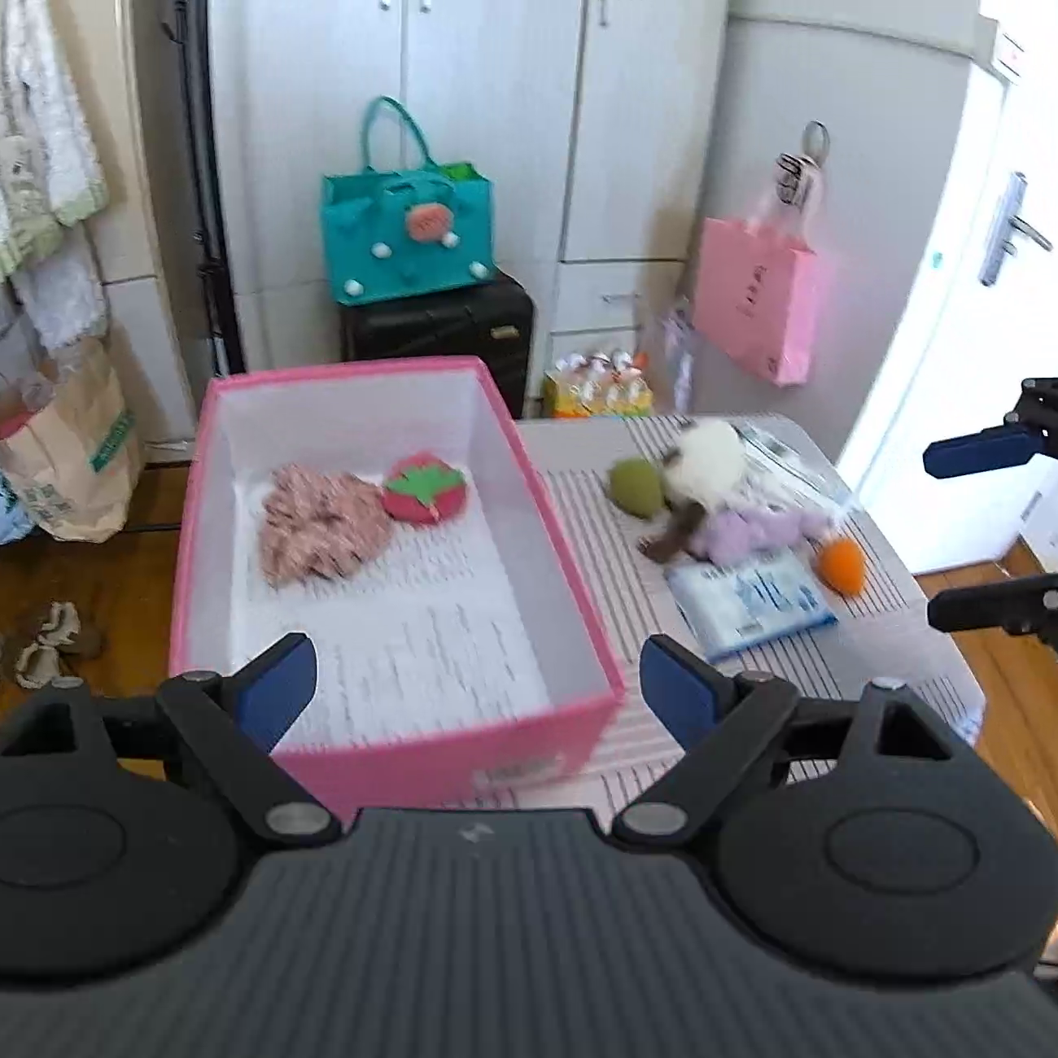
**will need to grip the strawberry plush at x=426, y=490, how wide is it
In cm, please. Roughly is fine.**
roughly 6 cm

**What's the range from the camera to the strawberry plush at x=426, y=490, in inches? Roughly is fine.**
roughly 18 in

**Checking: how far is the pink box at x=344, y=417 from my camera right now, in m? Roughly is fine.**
roughly 0.46 m

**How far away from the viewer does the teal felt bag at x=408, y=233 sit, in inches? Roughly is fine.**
roughly 38 in

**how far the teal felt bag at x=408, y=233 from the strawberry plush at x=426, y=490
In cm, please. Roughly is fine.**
roughly 67 cm

